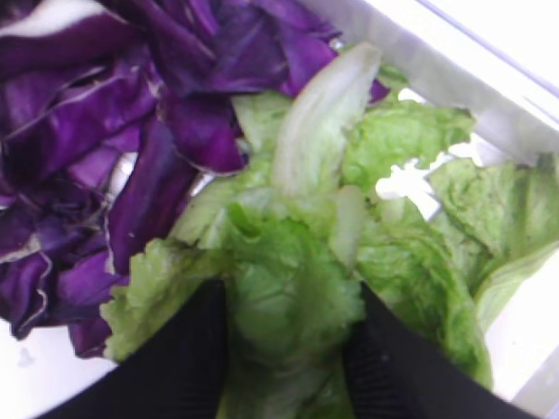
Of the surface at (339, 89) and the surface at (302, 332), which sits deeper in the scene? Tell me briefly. Looks like the surface at (339, 89).
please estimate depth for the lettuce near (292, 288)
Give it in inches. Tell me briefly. About 3.8 in.
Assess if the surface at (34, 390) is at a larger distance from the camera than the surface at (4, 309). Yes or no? yes
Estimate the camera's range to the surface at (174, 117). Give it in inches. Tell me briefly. Depth: 4.6 in.
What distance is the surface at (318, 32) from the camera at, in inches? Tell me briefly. 4.5 in.
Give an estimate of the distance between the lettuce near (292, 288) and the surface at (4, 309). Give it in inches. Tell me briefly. They're about 3.6 in apart.
